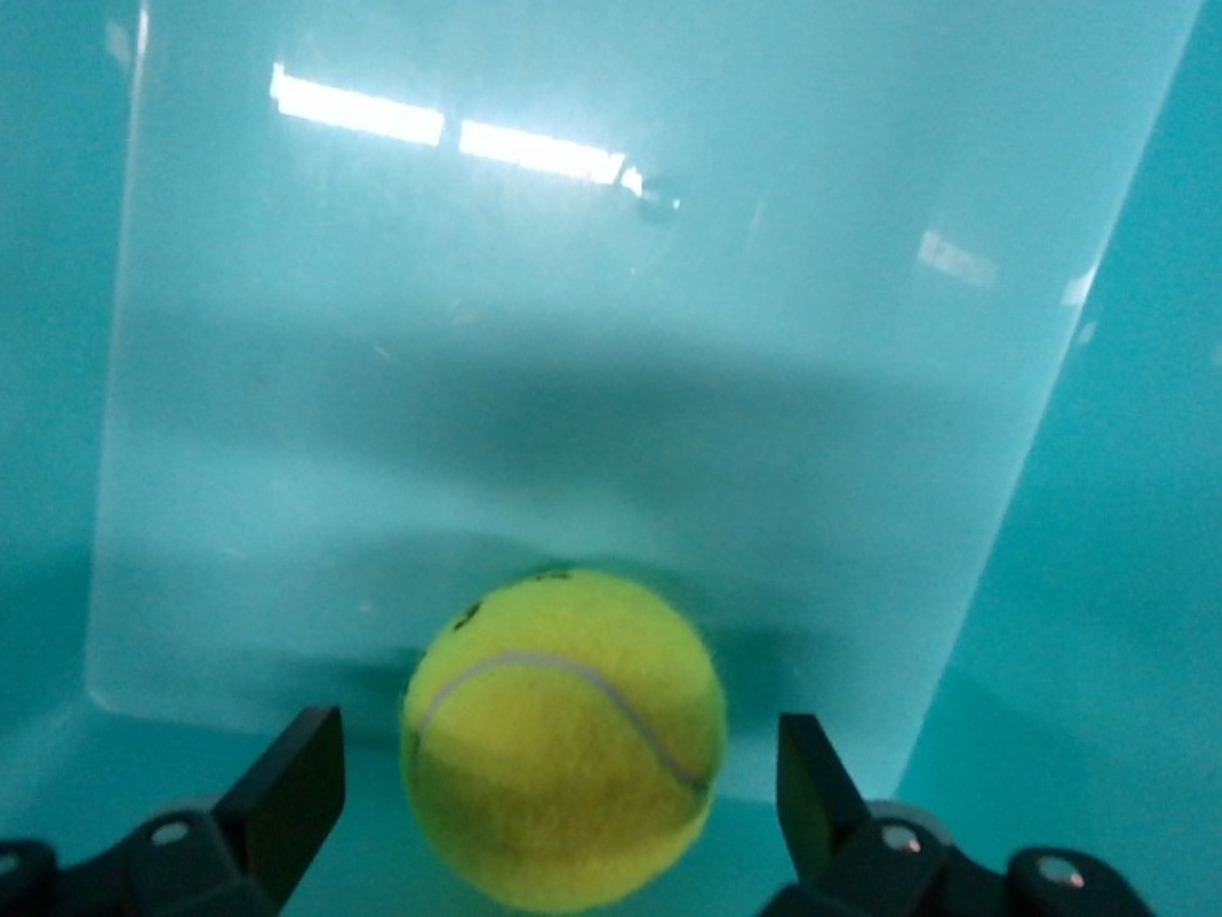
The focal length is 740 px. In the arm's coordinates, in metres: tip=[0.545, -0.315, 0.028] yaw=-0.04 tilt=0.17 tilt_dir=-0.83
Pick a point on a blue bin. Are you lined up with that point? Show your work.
Blue bin: pixel (573, 289)
Spot straight below the gripper: (567, 730)
Gap right in the image ~ 0.006 m
Gap up in the image ~ 0.095 m
Image right, in the arm's axes = (cos(yaw), sin(yaw)) = (cos(-0.04), sin(-0.04)) = (0.999, -0.040)
Image up, in the arm's axes = (-sin(yaw), cos(yaw)) = (0.040, 0.999)
Move = gap right * image right + gap up * image up = 0.006 * (0.999, -0.040) + 0.095 * (0.040, 0.999) = (0.010, 0.095) m
Target = tip + move = (0.545, -0.315) + (0.010, 0.095) = (0.555, -0.220) m
Length of the move = sqrt(0.010**2 + 0.095**2) = 0.096 m
Lined up (within 0.02 m)? 0.096 >= 0.02, so no
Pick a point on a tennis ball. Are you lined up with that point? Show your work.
Tennis ball: pixel (566, 736)
Spot straight below the gripper: (567, 730)
Gap right in the image ~ -0.001 m
Gap up in the image ~ 0.010 m
Image right, in the arm's axes = (cos(yaw), sin(yaw)) = (cos(-0.04), sin(-0.04)) = (0.999, -0.040)
Image up, in the arm's axes = (-sin(yaw), cos(yaw)) = (0.040, 0.999)
Move = gap right * image right + gap up * image up = -0.001 * (0.999, -0.040) + 0.010 * (0.040, 0.999) = (-0.001, 0.010) m
Target = tip + move = (0.545, -0.315) + (-0.001, 0.010) = (0.544, -0.305) m
Length of the move = sqrt((-0.001)**2 + 0.010**2) = 0.010 m
Lined up (within 0.02 m)? 0.010 < 0.02, so yes
